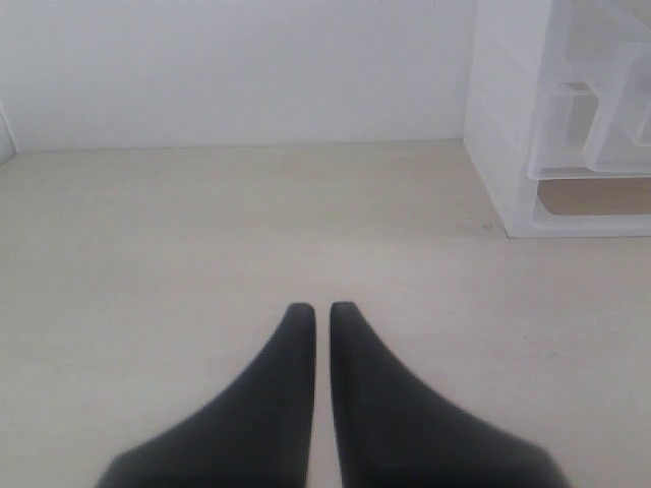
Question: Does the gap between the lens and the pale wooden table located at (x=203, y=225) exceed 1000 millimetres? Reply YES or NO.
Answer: NO

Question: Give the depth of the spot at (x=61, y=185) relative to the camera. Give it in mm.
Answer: 536 millimetres

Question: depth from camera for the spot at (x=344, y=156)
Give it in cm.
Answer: 57 centimetres

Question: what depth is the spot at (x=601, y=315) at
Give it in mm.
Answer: 343 millimetres

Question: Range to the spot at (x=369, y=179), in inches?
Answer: 21 inches

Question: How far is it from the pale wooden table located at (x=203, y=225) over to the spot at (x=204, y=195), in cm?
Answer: 6 centimetres

